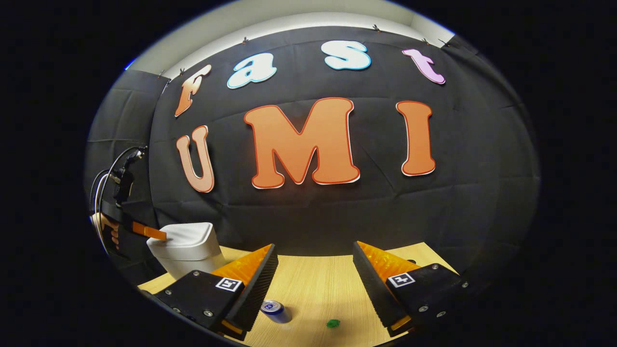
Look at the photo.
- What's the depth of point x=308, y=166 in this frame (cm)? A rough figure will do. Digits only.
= 51
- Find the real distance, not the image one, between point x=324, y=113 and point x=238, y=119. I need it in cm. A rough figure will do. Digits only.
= 32
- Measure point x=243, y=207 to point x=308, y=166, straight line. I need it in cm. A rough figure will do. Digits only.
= 32
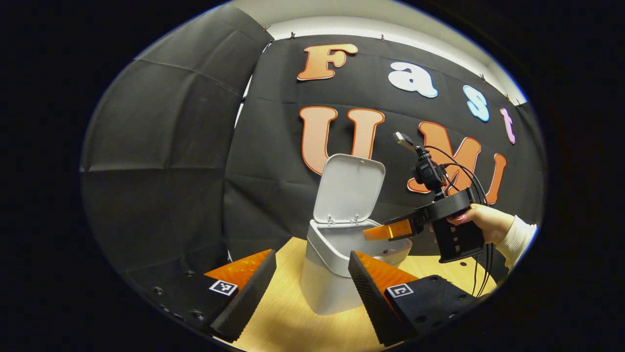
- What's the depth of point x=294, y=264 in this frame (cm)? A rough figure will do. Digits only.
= 58
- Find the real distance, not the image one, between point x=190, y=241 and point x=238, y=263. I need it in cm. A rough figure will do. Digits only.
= 54
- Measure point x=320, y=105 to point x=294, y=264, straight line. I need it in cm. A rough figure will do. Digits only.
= 78
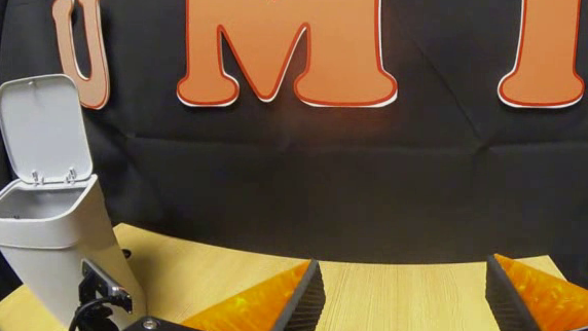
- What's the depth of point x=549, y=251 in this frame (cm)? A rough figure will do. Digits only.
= 52
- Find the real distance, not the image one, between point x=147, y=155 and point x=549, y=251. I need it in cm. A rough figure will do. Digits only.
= 86
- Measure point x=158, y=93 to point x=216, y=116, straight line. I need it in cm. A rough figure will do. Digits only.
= 13
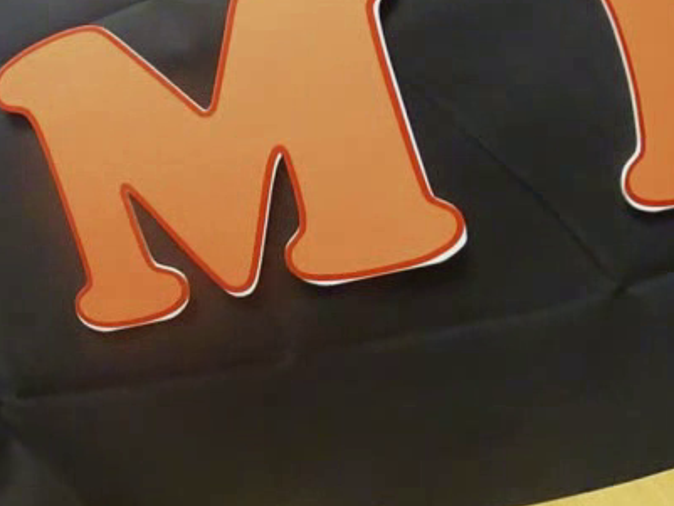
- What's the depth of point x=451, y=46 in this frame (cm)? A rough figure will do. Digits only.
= 41
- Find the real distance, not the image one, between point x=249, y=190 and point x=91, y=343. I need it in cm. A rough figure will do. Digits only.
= 25
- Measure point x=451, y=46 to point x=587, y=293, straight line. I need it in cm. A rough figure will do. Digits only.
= 27
